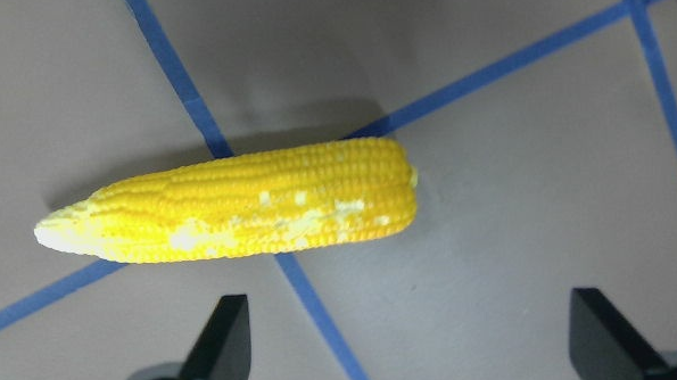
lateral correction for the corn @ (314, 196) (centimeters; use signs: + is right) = -4
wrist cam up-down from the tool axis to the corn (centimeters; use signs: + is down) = -1
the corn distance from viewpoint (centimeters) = 25
